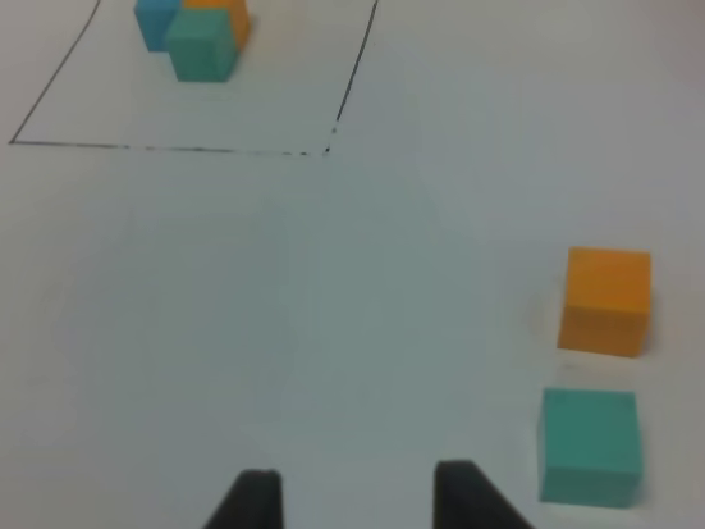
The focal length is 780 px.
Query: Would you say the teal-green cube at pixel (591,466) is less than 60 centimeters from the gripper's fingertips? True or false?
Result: true
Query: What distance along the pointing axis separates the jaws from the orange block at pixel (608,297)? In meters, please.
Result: 0.258
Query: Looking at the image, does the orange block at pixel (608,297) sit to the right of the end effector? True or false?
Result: true
